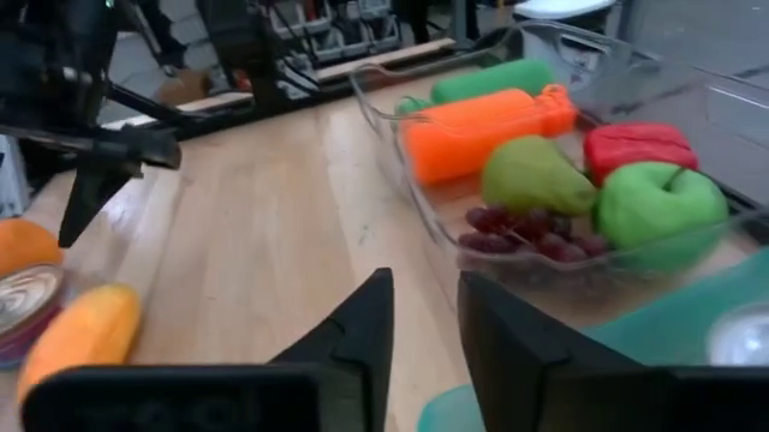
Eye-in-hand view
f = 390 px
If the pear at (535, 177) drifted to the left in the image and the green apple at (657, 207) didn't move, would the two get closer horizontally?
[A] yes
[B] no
B
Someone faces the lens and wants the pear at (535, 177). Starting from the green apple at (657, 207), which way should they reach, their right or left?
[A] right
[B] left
A
